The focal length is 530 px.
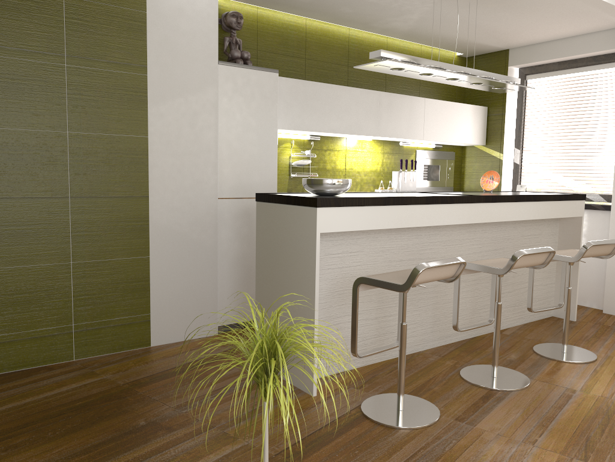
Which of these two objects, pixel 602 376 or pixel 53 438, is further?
pixel 602 376

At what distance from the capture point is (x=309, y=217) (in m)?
2.99

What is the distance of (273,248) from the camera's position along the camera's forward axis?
10.9ft

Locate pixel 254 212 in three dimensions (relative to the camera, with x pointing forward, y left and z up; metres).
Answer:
(4.26, 0.42, 0.15)

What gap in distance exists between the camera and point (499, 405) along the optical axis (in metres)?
2.98

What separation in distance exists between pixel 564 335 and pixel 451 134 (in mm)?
2654

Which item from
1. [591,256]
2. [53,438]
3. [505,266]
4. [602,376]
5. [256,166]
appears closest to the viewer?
[53,438]

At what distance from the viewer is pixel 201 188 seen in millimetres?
3965

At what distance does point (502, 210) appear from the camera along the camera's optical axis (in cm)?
395

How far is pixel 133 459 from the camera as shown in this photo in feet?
7.68

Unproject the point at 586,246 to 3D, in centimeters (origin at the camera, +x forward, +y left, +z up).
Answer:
(350, -183, -10)

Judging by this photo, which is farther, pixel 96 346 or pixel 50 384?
pixel 96 346

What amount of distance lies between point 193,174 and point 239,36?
1.41m

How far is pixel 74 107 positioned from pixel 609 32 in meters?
4.75

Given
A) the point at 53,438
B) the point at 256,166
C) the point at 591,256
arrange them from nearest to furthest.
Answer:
the point at 53,438 → the point at 591,256 → the point at 256,166

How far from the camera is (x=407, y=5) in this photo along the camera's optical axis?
14.5 feet

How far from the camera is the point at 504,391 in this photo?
317 centimetres

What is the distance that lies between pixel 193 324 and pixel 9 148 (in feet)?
5.67

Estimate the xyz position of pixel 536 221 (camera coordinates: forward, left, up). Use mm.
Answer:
(4607, -1982, 81)

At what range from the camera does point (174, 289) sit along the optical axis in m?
3.92

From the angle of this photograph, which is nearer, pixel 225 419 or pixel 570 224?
pixel 225 419

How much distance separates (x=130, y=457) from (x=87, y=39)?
8.30 ft

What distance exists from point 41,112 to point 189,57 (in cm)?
109
